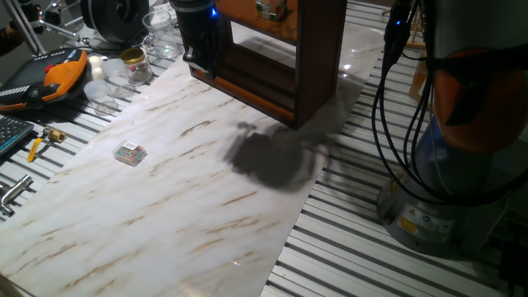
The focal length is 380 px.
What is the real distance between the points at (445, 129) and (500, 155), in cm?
7.5
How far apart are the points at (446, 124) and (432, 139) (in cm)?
5.1
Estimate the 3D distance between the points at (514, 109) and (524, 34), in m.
0.09
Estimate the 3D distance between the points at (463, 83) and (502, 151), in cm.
10.8
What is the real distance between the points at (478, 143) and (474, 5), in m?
0.18
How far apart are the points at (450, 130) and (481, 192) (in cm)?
21.3
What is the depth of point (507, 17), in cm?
43.9
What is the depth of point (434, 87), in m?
0.52
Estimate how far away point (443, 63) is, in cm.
49.5
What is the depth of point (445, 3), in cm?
46.7
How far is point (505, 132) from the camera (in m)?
0.48
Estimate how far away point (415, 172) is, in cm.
69.3
